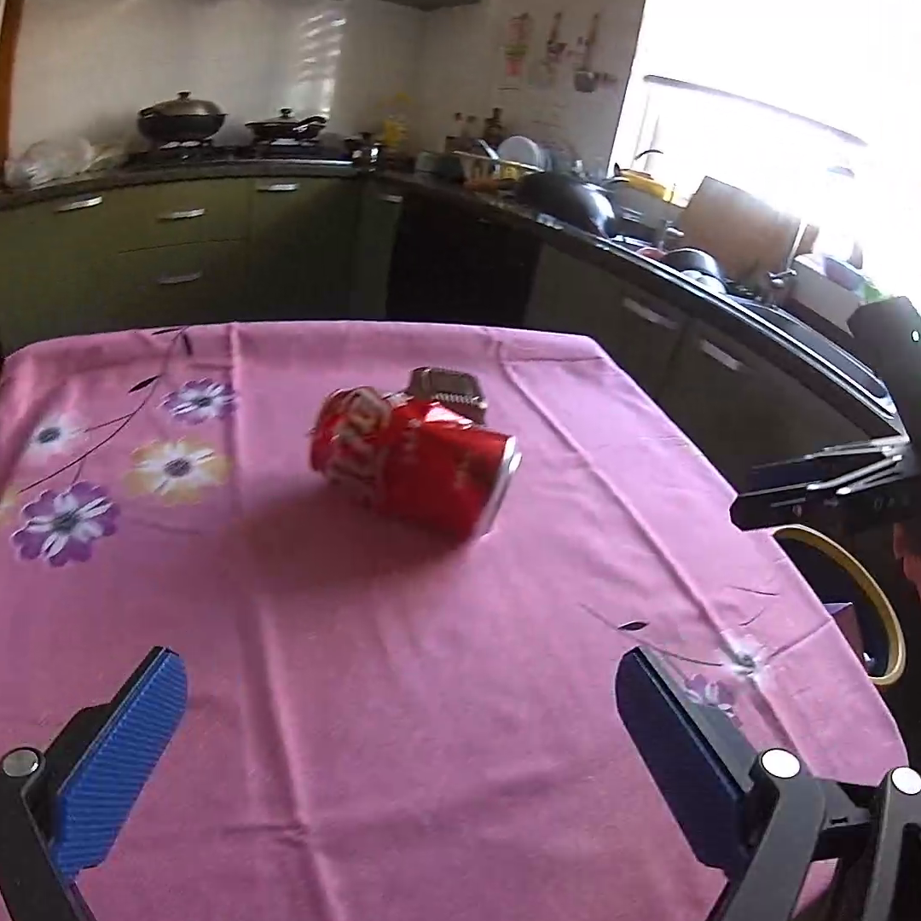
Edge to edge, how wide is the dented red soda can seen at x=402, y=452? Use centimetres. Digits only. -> 7.3
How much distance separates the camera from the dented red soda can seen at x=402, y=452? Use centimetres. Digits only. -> 28.6
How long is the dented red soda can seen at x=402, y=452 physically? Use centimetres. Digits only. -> 11.3
